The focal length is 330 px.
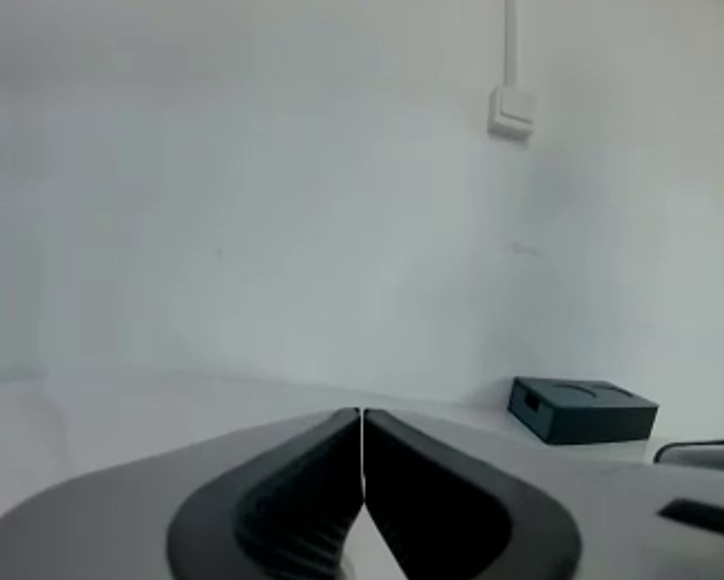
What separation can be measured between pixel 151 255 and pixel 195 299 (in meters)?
0.13

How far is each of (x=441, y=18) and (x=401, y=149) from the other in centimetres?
33.0

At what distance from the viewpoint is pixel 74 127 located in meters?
0.57

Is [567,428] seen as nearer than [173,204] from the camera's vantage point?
Yes

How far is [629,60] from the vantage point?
587mm

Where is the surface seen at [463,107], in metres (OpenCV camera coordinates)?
(0.205, -0.361, 0.588)

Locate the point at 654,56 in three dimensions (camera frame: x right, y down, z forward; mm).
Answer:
(791, -599, 587)

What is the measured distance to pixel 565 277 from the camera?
622 mm

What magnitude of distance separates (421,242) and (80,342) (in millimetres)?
750

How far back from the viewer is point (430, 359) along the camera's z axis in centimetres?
62.5

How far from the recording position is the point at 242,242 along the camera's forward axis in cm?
59.8

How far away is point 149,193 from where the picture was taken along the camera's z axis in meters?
0.58

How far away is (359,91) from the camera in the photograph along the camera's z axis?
580 millimetres

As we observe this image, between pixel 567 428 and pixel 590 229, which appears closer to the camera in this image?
pixel 567 428

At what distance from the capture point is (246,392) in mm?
565

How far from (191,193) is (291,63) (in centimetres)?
33.1

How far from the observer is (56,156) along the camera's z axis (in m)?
0.57

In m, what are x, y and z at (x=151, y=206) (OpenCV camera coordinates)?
(-0.420, -0.157, 0.587)

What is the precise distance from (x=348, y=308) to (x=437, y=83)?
1.581 feet

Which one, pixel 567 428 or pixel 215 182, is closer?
pixel 567 428

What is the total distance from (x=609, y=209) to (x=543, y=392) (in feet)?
1.39
